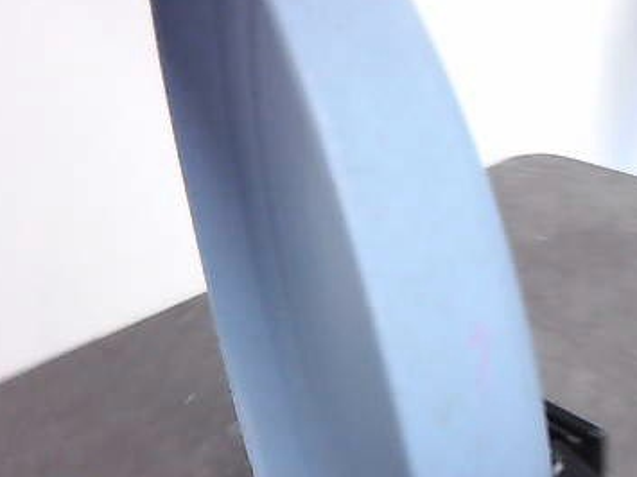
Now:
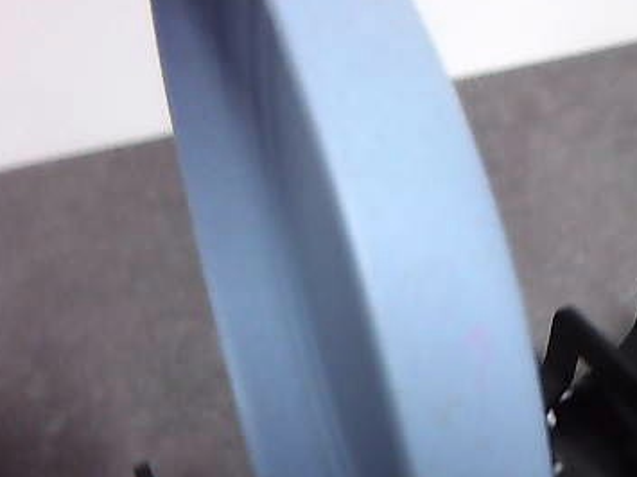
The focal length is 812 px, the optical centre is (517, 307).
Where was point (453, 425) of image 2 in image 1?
moved
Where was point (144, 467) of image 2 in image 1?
out of view
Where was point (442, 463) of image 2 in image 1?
moved
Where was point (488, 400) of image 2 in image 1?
moved
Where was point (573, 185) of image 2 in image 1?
hidden
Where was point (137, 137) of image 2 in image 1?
[14, 372]
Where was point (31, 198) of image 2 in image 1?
out of view
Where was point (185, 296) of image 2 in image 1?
out of view
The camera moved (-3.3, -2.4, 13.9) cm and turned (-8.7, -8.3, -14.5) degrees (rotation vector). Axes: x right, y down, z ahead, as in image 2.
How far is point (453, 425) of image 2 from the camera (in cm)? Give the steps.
In image 1: it moved, so can't triangulate
Estimated depth ≈ 8.2 cm
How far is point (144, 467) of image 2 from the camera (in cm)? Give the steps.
In image 1: out of view, so can't triangulate
Estimated depth ≈ 25.4 cm
